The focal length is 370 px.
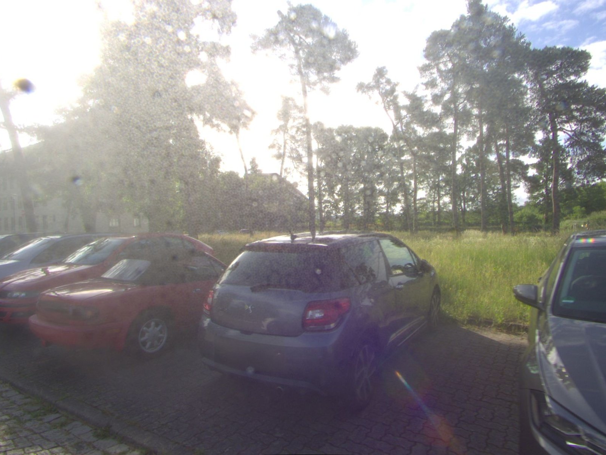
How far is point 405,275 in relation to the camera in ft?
13.6

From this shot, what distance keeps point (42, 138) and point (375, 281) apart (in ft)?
47.6

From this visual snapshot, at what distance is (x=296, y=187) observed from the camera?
61934mm

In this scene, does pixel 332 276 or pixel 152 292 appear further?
pixel 152 292

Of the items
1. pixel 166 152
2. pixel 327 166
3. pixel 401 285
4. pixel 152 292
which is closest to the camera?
pixel 401 285

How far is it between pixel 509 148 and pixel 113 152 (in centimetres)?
3958

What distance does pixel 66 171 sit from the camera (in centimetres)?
1383

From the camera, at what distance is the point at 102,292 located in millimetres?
4259

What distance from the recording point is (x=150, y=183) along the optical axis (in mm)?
15082

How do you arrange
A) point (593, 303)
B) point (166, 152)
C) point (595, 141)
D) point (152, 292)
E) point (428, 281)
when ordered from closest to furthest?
point (593, 303) < point (152, 292) < point (428, 281) < point (166, 152) < point (595, 141)

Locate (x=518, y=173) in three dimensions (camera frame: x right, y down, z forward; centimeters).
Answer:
(2707, -643, 4652)

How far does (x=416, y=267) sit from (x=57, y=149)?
51.9 ft

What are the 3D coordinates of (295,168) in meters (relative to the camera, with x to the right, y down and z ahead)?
(-1.09, -9.10, 59.61)

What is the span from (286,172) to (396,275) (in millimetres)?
56959

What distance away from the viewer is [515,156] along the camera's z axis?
4289 centimetres

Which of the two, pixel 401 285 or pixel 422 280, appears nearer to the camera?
pixel 401 285

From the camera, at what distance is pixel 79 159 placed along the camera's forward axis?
1626 centimetres

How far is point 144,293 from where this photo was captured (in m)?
4.40

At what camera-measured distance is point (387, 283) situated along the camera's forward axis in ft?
12.2

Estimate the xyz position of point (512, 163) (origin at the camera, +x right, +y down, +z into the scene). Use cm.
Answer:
(2574, -752, 4555)

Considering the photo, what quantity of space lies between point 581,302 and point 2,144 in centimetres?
3443

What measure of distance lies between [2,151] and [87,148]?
20.3m
